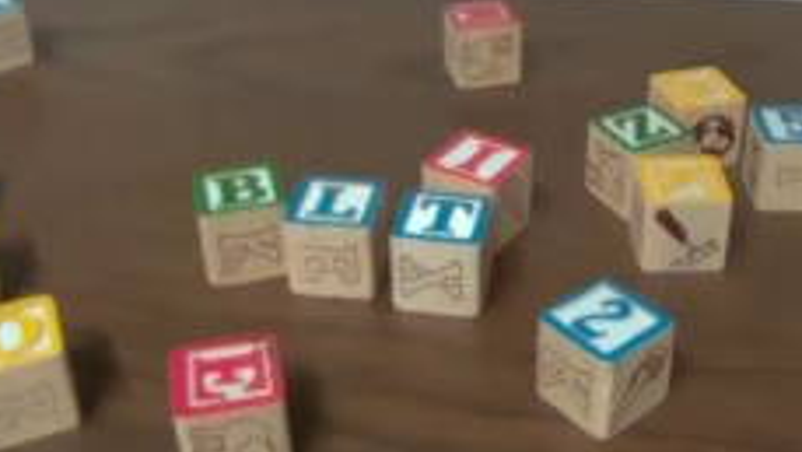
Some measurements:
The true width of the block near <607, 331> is 4.2 cm.
